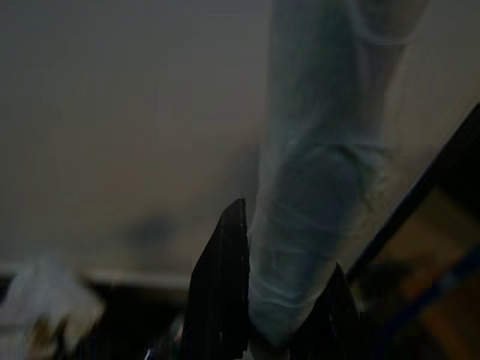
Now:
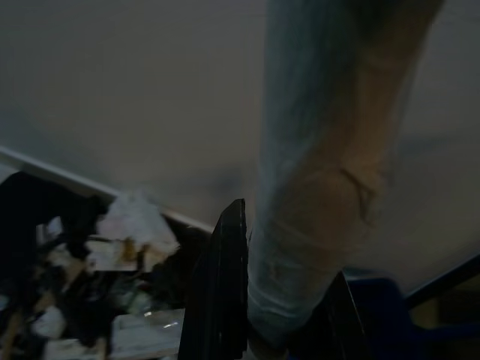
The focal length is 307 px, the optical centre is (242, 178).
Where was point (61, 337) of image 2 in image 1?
out of view
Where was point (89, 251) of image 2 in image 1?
out of view
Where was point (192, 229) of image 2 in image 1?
[118, 287]
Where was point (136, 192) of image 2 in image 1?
[41, 261]
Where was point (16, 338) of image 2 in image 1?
out of view
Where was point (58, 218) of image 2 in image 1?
out of view
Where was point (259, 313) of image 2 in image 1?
on the gripper
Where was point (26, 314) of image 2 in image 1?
out of view
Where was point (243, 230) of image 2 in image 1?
on the gripper
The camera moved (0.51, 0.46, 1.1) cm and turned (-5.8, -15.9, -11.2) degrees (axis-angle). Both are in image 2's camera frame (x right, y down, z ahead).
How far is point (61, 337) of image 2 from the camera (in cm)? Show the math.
In image 1: out of view, so can't triangulate
Depth by eye: about 57.1 cm
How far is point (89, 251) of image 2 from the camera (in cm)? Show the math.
In image 1: out of view, so can't triangulate
Depth by eye: about 67.1 cm
